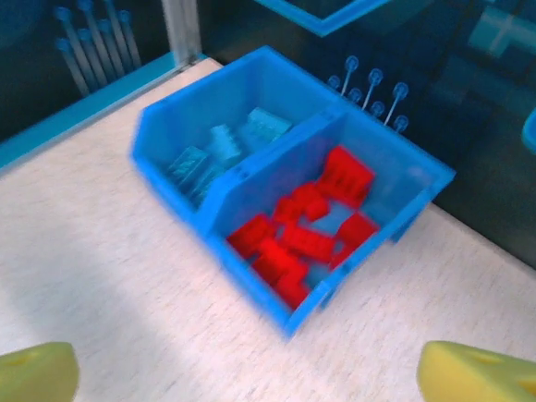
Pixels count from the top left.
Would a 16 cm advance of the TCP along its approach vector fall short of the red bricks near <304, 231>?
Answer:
Yes
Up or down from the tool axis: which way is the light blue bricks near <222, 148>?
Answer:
down
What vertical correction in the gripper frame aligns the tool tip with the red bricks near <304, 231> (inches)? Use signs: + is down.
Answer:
5.2
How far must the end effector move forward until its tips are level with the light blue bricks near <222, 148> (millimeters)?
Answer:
439
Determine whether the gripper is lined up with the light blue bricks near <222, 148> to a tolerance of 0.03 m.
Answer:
No
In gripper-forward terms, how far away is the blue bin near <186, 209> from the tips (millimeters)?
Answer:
323
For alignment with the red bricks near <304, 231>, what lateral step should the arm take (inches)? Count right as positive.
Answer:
2.9
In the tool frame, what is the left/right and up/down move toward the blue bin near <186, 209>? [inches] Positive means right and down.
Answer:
(-2.7, 3.9)
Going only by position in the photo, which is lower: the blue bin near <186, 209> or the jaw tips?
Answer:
The jaw tips
